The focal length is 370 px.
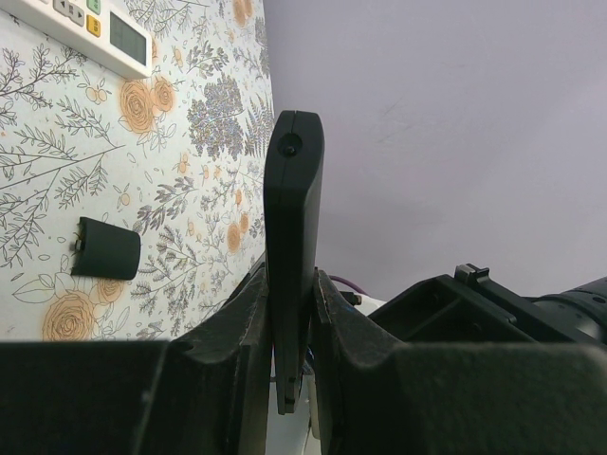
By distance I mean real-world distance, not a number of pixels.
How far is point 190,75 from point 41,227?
0.747 feet

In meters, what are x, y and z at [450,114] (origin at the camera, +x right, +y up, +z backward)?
(0.263, 0.199, -0.631)

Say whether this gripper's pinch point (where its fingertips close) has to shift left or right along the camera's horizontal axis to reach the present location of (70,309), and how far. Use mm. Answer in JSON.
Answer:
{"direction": "left", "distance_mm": 143}

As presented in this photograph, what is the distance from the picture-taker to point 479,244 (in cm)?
70.2

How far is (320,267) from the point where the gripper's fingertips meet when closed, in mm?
649

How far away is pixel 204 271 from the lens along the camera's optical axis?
1.334ft

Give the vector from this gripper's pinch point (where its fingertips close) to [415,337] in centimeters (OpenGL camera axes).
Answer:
(6.1, -3.6, -3.6)

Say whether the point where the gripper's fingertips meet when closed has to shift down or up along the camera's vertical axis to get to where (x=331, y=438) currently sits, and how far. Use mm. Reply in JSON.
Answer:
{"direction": "down", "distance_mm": 21}

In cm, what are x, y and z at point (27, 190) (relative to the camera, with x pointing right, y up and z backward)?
(-15.1, 2.3, -20.7)

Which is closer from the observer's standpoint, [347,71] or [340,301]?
[340,301]

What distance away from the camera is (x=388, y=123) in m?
0.658

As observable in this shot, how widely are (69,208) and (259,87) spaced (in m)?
0.405

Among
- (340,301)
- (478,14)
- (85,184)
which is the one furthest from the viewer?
(478,14)

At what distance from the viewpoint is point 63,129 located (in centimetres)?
22.9

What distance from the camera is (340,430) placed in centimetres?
6.1

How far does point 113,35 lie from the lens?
0.800 feet

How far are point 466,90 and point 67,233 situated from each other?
0.617 m

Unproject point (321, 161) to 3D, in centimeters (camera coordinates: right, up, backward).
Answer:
(0.6, 1.6, -8.4)

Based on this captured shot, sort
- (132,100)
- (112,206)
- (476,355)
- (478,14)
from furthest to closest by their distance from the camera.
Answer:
(478,14), (132,100), (112,206), (476,355)

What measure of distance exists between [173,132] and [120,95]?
0.235ft

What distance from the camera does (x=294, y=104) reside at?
68.0 cm

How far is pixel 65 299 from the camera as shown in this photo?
0.232m

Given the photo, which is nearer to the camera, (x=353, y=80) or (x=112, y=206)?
(x=112, y=206)

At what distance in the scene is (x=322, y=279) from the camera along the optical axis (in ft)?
0.414

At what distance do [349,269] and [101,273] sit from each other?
0.583 m

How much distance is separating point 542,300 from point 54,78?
31.5cm

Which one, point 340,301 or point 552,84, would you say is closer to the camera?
point 340,301
